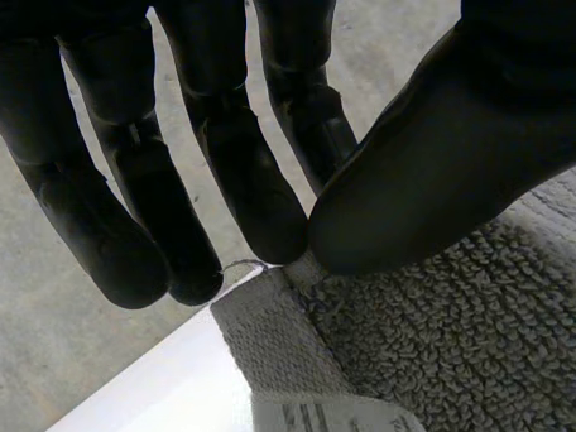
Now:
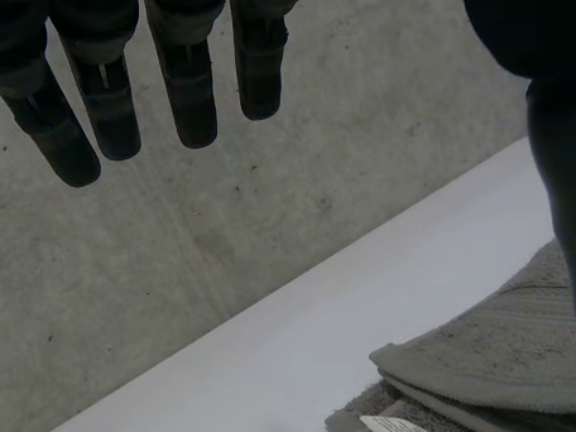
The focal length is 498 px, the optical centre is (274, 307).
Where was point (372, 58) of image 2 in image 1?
out of view
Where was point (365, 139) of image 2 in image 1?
out of view
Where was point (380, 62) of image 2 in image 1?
out of view
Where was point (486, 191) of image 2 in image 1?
out of view
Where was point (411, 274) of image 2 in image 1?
out of view
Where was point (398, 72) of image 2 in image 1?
out of view
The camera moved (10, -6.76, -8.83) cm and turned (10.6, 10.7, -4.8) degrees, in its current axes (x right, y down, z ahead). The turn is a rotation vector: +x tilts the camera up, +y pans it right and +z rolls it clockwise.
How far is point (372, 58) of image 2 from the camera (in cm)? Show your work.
Same point in image 1: out of view, so can't triangulate
Estimated depth ≈ 75.6 cm
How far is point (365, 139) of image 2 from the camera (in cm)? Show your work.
Same point in image 1: out of view, so can't triangulate
Estimated depth ≈ 76.3 cm
